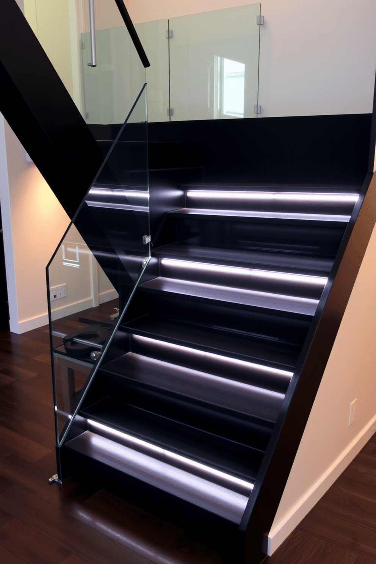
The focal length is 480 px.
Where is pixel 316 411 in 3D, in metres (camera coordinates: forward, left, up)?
(2.14, -0.57, -0.57)

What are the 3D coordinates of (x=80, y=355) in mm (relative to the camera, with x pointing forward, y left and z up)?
(2424, 540, -369)

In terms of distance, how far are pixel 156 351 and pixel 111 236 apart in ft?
2.22

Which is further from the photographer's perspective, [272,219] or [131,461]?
[272,219]

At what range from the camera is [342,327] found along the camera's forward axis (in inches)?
88.4

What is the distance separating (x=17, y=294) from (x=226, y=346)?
264cm

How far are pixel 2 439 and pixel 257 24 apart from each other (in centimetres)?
366

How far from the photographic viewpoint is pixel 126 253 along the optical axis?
2719mm

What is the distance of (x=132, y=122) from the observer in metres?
2.63

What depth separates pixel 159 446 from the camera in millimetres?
2277

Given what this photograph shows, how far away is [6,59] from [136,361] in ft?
5.71

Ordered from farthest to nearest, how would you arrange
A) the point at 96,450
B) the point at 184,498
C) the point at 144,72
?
the point at 144,72
the point at 96,450
the point at 184,498

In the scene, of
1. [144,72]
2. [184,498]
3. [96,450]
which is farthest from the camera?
[144,72]

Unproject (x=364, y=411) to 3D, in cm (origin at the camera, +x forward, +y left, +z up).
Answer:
(279, -102, -75)

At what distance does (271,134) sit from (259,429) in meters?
2.21

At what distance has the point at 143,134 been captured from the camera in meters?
2.78

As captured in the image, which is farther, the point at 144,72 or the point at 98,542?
the point at 144,72

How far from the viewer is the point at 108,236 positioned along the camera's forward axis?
2.52 meters

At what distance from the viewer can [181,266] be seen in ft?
9.61

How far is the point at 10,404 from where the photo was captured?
127 inches

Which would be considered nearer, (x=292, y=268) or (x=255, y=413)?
(x=255, y=413)

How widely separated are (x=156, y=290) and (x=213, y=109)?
2154 millimetres

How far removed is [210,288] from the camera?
2.73 m
